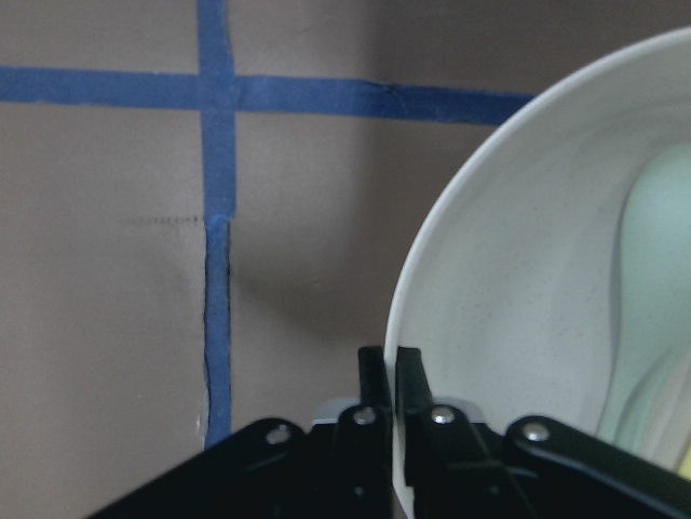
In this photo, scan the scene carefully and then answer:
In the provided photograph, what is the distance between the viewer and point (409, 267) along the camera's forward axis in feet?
0.481

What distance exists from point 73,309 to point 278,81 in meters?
0.099

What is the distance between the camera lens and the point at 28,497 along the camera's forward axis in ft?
0.610

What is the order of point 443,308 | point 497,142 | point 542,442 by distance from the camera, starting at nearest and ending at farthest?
point 542,442, point 497,142, point 443,308

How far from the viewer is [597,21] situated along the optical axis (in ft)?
0.481

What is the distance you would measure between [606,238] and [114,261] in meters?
0.159

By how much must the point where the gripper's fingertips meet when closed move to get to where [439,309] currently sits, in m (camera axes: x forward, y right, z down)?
(0.003, 0.016, -0.022)

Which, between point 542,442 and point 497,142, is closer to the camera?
point 542,442

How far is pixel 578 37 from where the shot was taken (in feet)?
0.485

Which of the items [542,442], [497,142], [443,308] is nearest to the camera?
[542,442]

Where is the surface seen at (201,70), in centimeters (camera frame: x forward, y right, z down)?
(14.5, -4.4, -5.4)

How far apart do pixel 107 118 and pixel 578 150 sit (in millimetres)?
140

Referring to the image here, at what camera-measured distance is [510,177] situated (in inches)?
5.98

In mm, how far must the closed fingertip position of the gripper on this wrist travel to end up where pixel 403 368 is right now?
20

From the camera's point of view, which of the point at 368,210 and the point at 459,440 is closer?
the point at 459,440

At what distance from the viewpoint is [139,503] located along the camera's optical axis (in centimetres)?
8.6

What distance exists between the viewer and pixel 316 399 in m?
0.180

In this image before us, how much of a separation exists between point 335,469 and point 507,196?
0.332ft

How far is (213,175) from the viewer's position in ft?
0.506

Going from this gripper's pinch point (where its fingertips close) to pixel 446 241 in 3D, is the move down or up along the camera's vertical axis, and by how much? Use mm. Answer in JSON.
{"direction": "up", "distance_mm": 43}

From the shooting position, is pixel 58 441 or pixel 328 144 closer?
pixel 328 144

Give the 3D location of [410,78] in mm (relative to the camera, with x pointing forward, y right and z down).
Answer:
(149, 17, -53)

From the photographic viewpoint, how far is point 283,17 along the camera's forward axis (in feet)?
0.466

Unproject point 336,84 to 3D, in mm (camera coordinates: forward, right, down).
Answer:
(148, -5, -51)

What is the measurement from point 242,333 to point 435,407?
0.078 m

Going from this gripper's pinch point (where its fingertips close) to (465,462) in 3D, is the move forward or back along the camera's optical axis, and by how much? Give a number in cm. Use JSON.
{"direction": "back", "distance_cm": 6.9}
